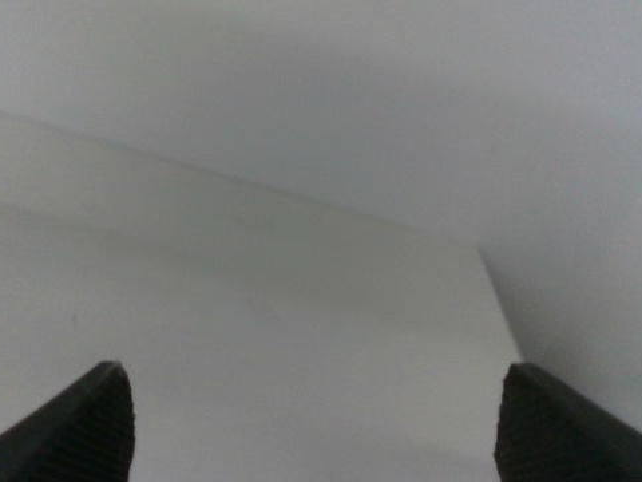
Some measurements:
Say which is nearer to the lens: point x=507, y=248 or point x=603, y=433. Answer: Point x=603, y=433.
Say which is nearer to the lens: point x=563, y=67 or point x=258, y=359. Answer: Point x=258, y=359.
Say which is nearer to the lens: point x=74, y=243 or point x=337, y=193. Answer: Point x=74, y=243.
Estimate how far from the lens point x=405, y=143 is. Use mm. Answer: Approximately 640 millimeters.
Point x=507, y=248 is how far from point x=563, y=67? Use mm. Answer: It comes to 200 millimeters.
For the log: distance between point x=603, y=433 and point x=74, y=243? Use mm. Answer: About 452 millimeters.
